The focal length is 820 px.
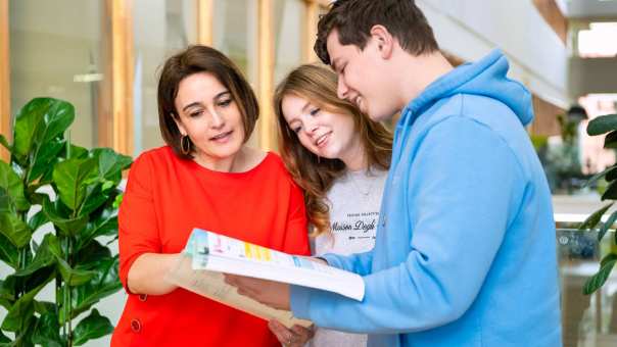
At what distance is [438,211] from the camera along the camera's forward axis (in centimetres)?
135

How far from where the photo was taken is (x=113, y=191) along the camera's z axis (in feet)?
9.24

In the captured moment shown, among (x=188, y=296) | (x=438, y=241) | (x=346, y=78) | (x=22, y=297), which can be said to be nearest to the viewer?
(x=438, y=241)

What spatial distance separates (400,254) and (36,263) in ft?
5.19

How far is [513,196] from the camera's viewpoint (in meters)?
1.40

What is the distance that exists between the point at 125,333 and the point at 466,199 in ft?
3.94

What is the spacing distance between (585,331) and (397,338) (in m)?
3.53

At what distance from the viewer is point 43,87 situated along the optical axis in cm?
449

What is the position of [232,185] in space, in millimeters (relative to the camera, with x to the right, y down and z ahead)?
(-208, 32, 2246)

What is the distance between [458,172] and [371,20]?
0.38 m

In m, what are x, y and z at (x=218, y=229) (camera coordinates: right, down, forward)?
(-0.24, 0.15, 2.19)

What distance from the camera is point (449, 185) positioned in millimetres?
1353

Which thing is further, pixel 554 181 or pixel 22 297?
pixel 554 181

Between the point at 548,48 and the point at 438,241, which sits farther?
the point at 548,48

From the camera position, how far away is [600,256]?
459 cm

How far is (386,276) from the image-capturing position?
4.61 feet

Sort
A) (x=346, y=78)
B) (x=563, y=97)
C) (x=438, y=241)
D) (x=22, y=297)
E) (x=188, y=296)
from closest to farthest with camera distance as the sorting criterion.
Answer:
(x=438, y=241) < (x=346, y=78) < (x=188, y=296) < (x=22, y=297) < (x=563, y=97)

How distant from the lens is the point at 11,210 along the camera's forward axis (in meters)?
2.73

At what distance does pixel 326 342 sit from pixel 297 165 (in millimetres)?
522

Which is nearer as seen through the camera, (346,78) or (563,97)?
(346,78)

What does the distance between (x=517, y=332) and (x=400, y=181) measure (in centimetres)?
34

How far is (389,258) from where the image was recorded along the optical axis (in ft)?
4.96

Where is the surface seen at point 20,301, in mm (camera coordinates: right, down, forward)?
(-940, 419, 2686)
